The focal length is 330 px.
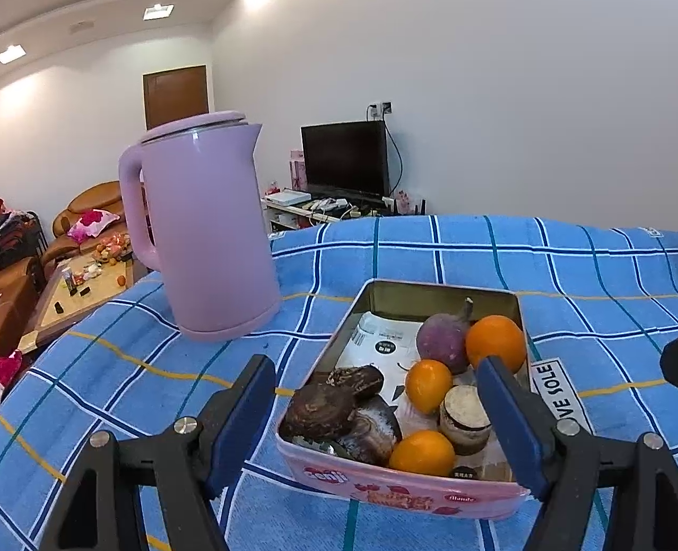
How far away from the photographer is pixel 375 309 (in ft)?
1.110

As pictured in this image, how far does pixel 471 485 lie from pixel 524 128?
1491 mm

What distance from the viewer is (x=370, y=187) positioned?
1881 millimetres

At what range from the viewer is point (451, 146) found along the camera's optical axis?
4.933 ft

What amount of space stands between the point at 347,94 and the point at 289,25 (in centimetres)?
103.1

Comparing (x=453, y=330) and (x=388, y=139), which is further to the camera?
(x=388, y=139)

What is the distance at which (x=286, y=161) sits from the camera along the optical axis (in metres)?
2.743

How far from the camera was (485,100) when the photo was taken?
1.261 metres

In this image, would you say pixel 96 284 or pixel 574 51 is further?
pixel 96 284

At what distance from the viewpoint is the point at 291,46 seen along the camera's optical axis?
2.184 meters

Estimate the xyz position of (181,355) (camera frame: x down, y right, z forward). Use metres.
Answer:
(0.083, -0.167, 0.308)

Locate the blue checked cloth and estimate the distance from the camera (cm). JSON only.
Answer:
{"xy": [610, 279], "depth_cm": 33.2}

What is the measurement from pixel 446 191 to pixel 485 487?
5.497 ft

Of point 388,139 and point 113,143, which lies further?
point 113,143

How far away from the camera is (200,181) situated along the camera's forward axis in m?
0.275

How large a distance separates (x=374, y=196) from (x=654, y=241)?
5.293ft

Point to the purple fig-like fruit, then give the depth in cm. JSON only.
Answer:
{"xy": [443, 340], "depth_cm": 23.6}

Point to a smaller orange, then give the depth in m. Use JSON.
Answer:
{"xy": [428, 385], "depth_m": 0.211}

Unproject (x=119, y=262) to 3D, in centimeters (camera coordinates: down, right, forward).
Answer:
(-7.1, -128.8, 159.2)

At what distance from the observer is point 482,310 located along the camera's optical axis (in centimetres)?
29.5
